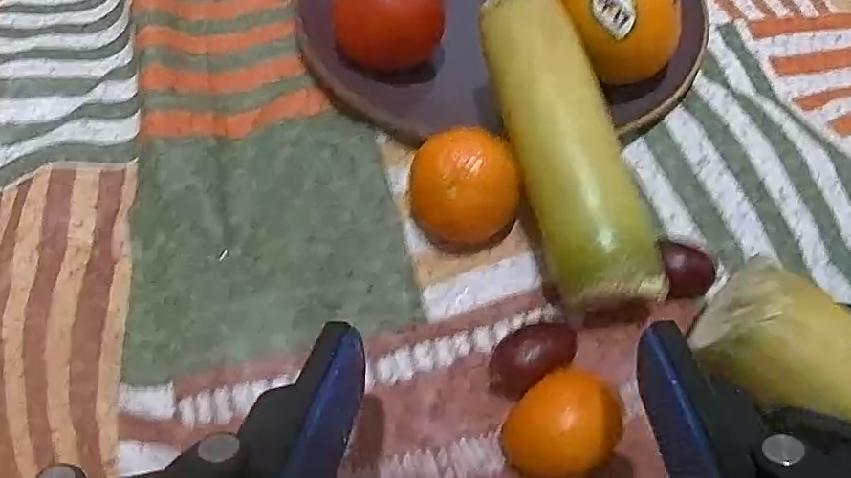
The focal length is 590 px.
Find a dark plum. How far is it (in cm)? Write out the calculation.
Pixel: (532, 345)
Opposite edges: (491, 379), (572, 328)
Size in the image = sqrt((572 - 491)**2 + (379 - 328)**2) = 96 px
Physical size ~ 2.9 cm
Depth = focal length * physical size / size in the image = 590 * 2.9 / 96 = 17.8 cm
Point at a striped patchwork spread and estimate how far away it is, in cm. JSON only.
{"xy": [25, 142], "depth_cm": 19.9}
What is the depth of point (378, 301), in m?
0.184
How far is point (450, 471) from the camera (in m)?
0.153
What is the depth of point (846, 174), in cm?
22.1
